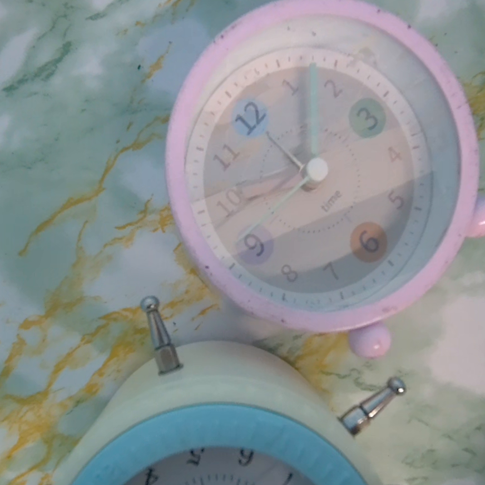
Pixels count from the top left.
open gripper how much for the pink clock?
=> 8.6 centimetres.
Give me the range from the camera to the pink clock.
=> 11.1 centimetres.
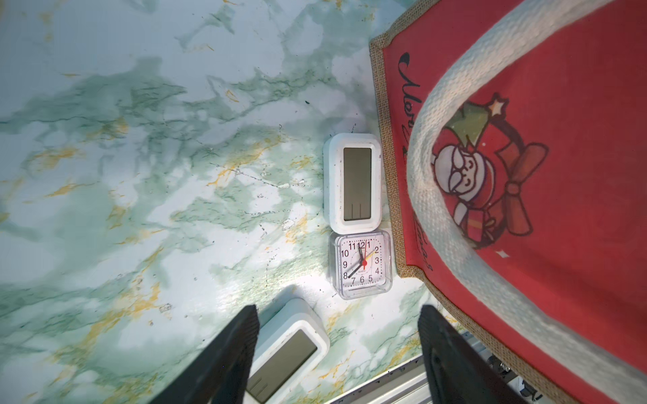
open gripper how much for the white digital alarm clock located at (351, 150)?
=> 5.5 centimetres.
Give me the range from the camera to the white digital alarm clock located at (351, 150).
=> 21.1 centimetres.
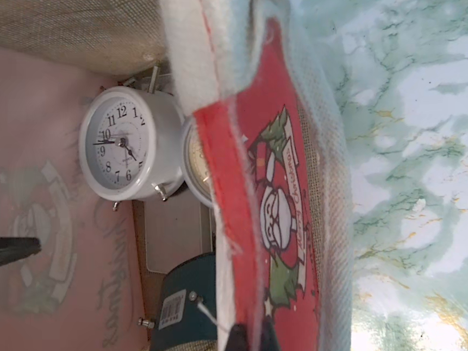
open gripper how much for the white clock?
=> 7.7 centimetres.
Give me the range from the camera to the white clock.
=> 28.1 centimetres.
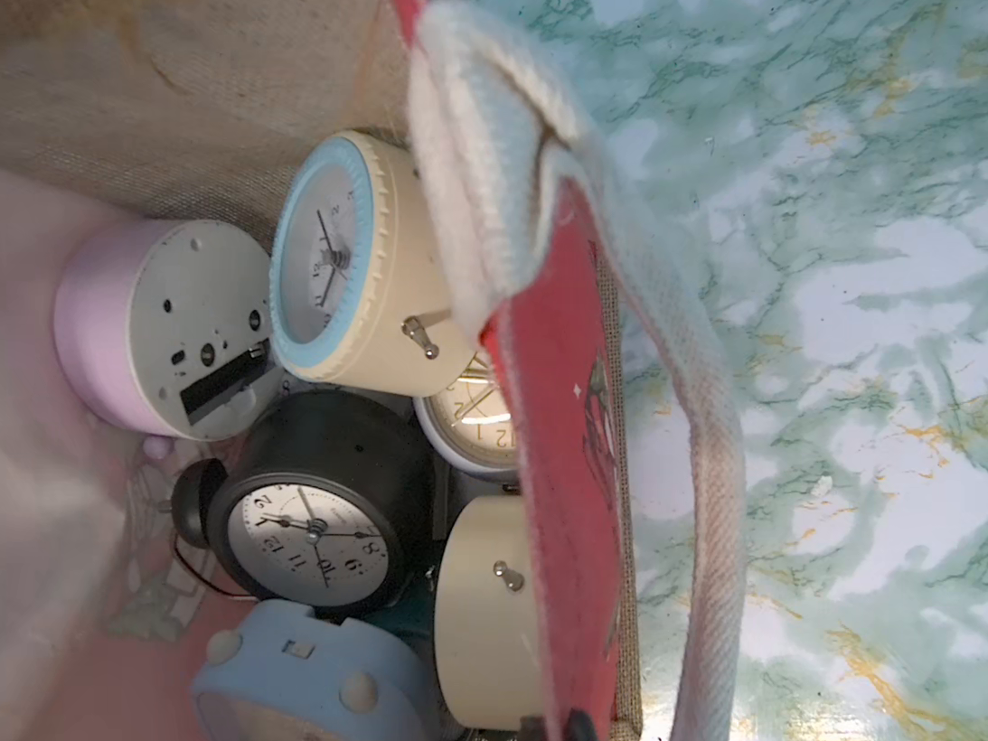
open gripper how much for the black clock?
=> 8.4 centimetres.
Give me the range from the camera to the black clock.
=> 23.9 centimetres.
